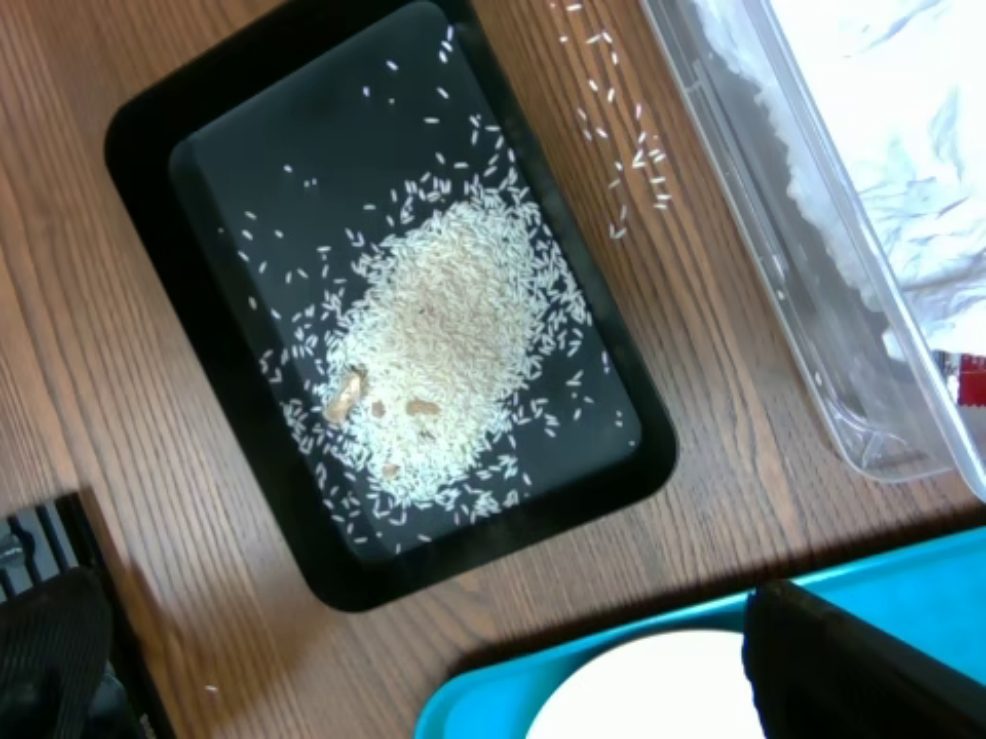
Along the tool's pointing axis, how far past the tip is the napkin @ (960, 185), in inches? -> 8 inches
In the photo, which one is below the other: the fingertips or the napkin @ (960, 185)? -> the fingertips
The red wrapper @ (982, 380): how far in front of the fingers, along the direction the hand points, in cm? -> 16 centimetres
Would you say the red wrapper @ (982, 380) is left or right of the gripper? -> right
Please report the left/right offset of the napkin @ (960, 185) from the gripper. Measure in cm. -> 21 centimetres to the right
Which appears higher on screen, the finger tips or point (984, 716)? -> the finger tips
